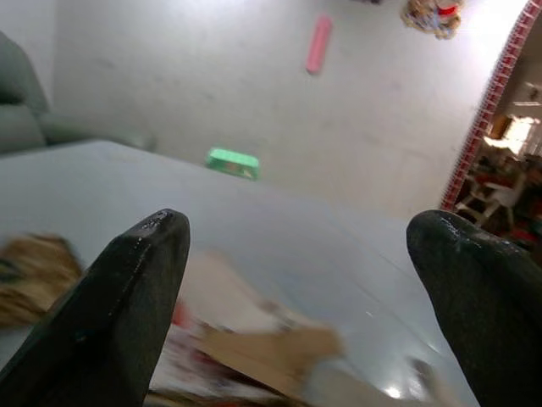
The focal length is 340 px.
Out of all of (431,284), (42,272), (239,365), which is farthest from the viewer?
(42,272)

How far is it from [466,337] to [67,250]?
1.107 feet

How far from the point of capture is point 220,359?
0.652ft

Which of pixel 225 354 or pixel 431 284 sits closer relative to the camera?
pixel 431 284

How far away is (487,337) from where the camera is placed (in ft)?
0.234

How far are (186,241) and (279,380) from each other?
0.134 m

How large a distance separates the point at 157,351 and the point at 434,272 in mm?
70

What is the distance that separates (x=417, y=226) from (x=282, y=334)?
180 millimetres

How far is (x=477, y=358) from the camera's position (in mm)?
75

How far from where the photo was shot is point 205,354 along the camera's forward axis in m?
0.200

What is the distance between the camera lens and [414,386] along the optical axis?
0.255 meters

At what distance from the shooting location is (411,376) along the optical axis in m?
0.265

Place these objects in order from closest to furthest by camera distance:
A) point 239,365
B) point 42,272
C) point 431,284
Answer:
point 431,284 → point 239,365 → point 42,272

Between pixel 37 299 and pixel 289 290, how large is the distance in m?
0.219

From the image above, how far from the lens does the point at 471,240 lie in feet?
0.255

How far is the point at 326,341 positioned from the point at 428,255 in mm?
196

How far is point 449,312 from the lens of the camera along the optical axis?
83 mm

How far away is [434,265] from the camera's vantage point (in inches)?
3.48

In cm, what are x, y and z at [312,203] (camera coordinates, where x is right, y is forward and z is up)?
(9.7, 81.2, -1.1)

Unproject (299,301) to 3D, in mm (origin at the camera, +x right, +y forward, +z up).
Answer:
(28, 343, -102)

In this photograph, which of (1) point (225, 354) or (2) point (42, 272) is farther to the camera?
(2) point (42, 272)

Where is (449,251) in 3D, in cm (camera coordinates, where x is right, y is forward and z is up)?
(4.3, 8.2, -1.3)
